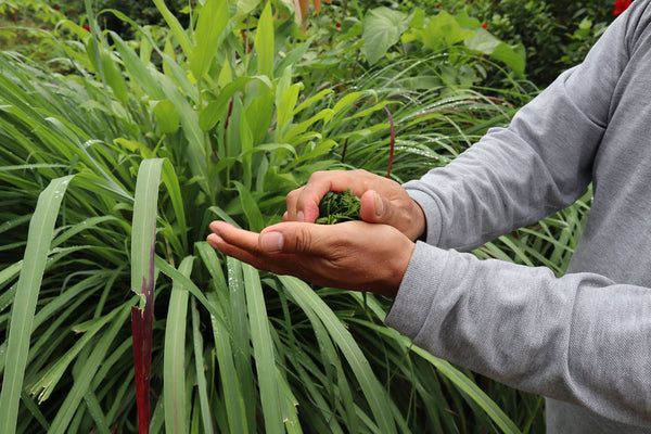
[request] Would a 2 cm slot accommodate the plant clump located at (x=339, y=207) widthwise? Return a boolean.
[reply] false
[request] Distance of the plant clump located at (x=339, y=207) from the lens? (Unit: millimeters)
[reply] ~894 mm
